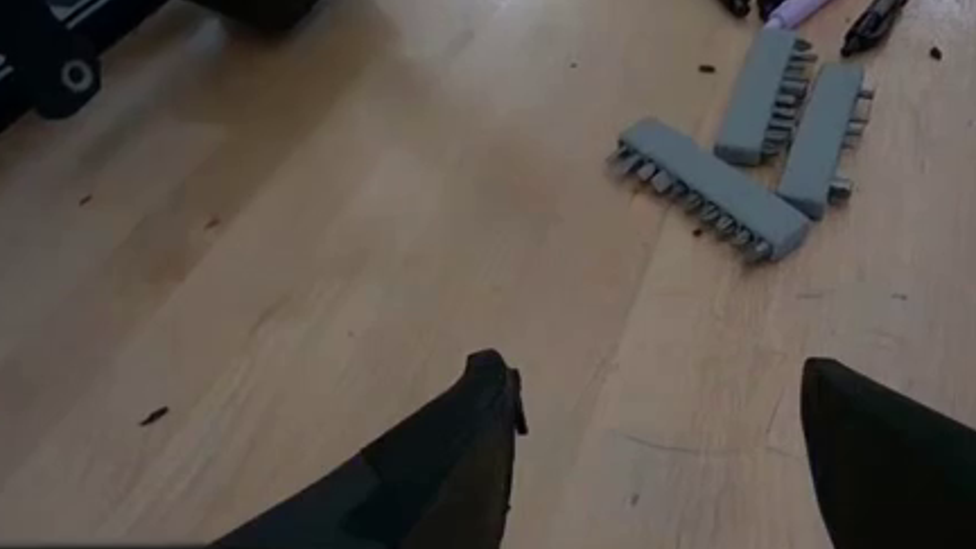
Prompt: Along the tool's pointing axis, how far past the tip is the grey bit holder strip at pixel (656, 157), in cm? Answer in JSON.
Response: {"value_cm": 18.4}

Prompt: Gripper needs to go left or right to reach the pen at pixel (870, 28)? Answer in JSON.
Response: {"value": "right"}

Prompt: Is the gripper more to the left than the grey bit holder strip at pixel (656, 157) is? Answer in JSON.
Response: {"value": true}

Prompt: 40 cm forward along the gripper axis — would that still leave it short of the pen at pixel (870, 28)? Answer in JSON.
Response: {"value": false}

